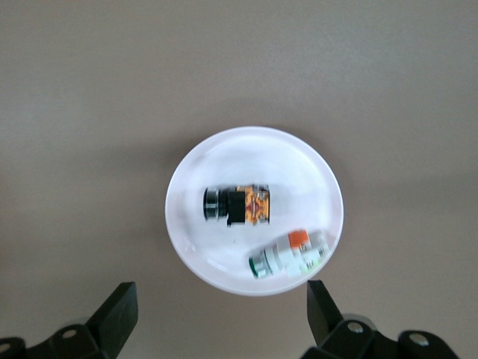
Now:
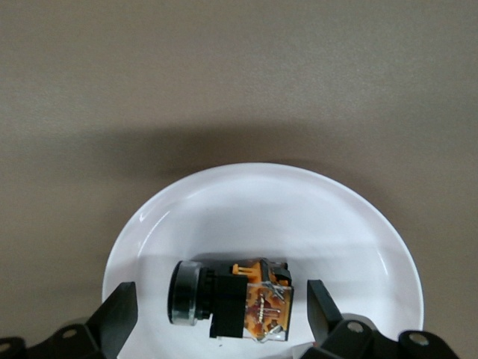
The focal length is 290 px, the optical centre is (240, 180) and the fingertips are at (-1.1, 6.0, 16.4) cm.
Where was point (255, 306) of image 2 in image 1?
[250, 206]
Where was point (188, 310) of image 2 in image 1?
[215, 212]
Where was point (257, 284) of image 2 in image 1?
[250, 193]
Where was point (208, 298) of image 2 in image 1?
[224, 203]
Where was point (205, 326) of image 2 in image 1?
[224, 220]
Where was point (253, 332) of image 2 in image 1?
[250, 220]
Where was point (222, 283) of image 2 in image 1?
[231, 195]
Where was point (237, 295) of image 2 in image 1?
[240, 200]
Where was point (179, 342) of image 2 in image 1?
[211, 234]
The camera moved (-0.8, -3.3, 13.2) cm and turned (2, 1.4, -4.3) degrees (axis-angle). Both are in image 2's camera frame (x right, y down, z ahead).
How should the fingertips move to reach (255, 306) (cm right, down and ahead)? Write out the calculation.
Match in image 1: (250, 206)
Lens distortion: small
With the camera's turn undone = (250, 206) rotated by (-2, -1.4, 4.3) degrees = (241, 217)
Parallax in y = 217 - 306 = -89 px
Pixels from centre = 217 - 180 = 37 px
Depth = (focal length * move down - pixels from centre * move ahead) / parallax = (290 * (-3.3) - 37 * 13.2) / (-89) = (-957 - 488.4) / (-89) = -1445.4 / (-89) = 16.2 cm
Right of the camera = (x - centre x) * depth / focal length = (255 - 240) * 16.2 / 290 = 0.8 cm
Down from the camera = (y - centre y) * depth / focal length = (306 - 180) * 16.2 / 290 = 7.0 cm
Offset = (right, down, depth) - fingertips = (0.8, 7.0, 16.2) - (-1.1, 6.0, 16.4) = (1.9, 1.0, -0.2) cm
Between the fingers? maybe
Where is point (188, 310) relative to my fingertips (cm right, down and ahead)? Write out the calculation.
Match in image 1: (215, 212)
Lens distortion: small
With the camera's turn undone = (215, 212) rotated by (-2, -1.4, 4.3) degrees = (205, 220)
Parallax in y = 220 - 310 = -90 px
Pixels from centre = 220 - 180 = 40 px
Depth = (focal length * move down - pixels from centre * move ahead) / parallax = (290 * (-3.3) - 40 * 13.2) / (-90) = (-957 - 528) / (-90) = -1485 / (-90) = 16.5 cm
Right of the camera = (x - centre x) * depth / focal length = (188 - 240) * 16.5 / 290 = -3.0 cm
Down from the camera = (y - centre y) * depth / focal length = (310 - 180) * 16.5 / 290 = 7.4 cm
Offset = (right, down, depth) - fingertips = (-3.0, 7.4, 16.5) - (-1.1, 6.0, 16.4) = (-1.9, 1.4, 0.1) cm
Between the fingers? maybe
